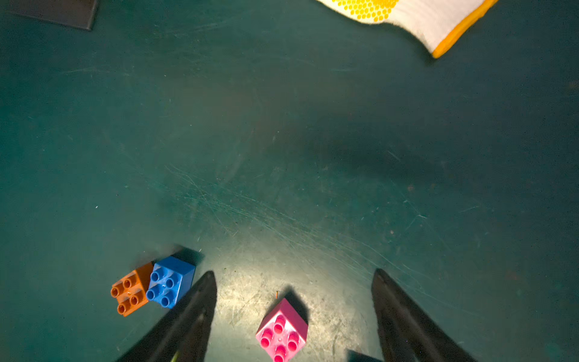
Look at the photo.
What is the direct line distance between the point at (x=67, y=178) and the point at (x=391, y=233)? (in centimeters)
35.7 cm.
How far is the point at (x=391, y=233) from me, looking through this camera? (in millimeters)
178 mm.
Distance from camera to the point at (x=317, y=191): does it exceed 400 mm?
No.
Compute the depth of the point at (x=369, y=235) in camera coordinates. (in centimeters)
18.1 cm.
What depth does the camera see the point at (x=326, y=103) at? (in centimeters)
19.2 cm.
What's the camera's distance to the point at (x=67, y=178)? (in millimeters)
237 mm.
